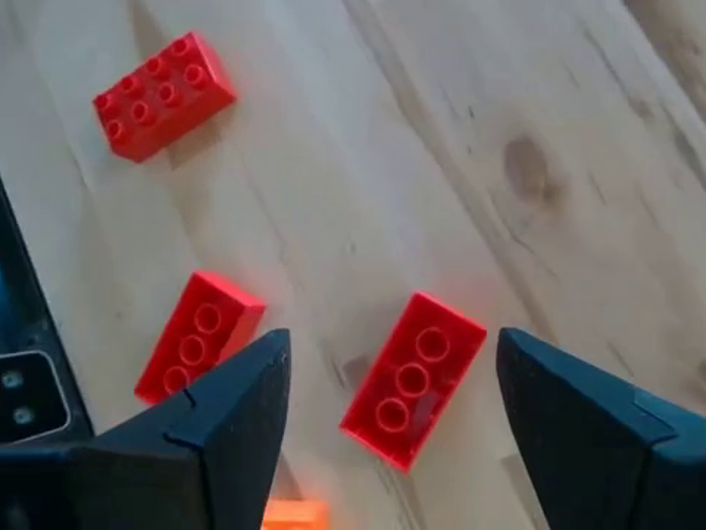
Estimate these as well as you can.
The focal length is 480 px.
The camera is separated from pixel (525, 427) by 9 centimeters.
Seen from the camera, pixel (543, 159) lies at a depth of 20 centimeters.
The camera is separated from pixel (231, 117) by 24 centimeters.
